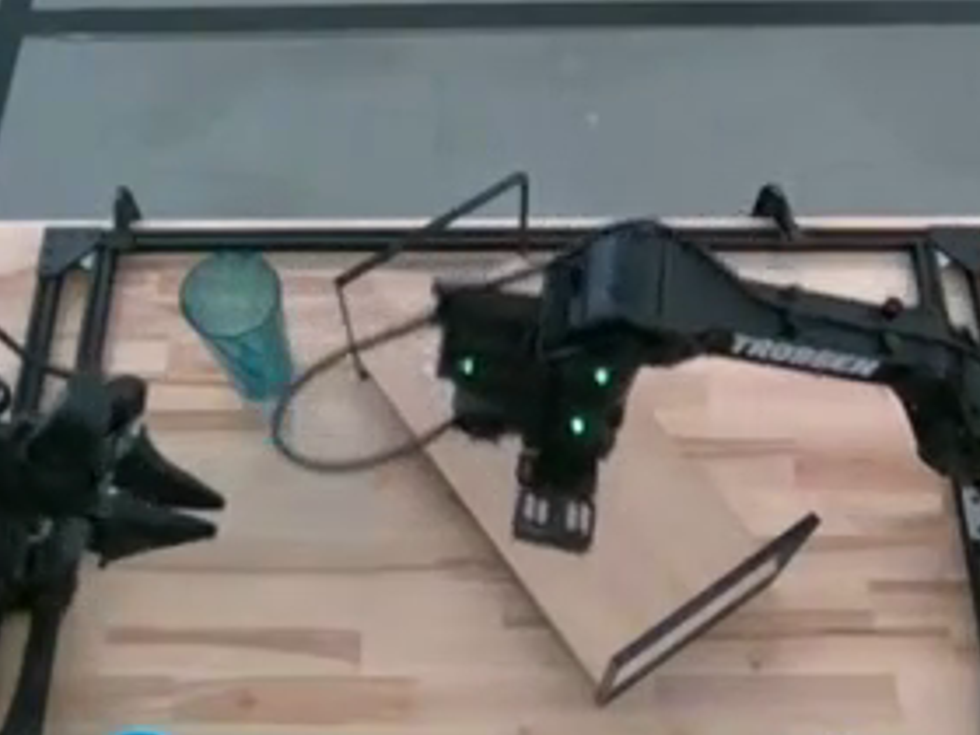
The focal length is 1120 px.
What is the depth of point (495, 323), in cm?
69.0
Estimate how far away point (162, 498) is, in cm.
79.3
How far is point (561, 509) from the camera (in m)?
0.749
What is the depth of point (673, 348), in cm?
65.3
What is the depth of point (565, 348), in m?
0.660
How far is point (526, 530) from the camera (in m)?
0.745
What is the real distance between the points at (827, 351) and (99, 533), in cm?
45.6
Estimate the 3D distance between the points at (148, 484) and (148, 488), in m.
0.003
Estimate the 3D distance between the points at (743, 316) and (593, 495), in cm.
17.6
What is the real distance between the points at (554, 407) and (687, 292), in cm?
14.3
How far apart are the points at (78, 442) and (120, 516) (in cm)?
5.5
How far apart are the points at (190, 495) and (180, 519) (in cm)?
3.7
